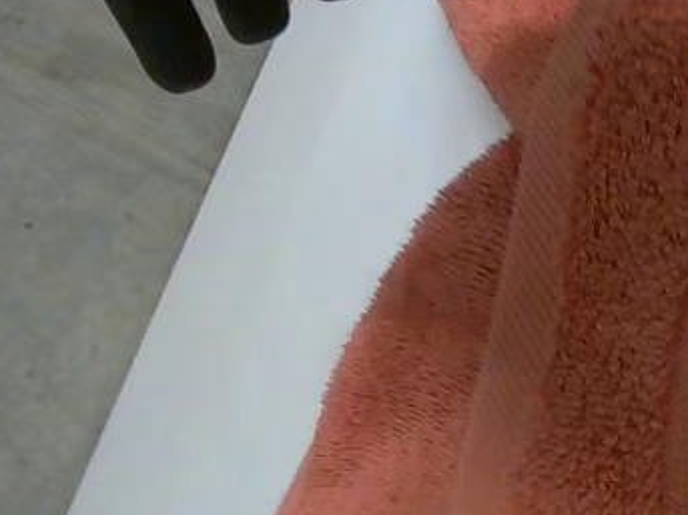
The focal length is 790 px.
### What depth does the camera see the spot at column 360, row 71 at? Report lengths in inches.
Its depth is about 15.1 inches.

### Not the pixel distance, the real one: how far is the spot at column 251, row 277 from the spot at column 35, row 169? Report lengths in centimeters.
Just about 19.3 centimeters.

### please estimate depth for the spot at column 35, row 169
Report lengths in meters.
Roughly 0.499 meters from the viewpoint.

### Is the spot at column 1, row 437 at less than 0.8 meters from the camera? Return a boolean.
True

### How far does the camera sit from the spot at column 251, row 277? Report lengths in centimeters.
It's about 38.3 centimeters away.

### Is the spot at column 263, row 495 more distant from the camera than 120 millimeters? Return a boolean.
True

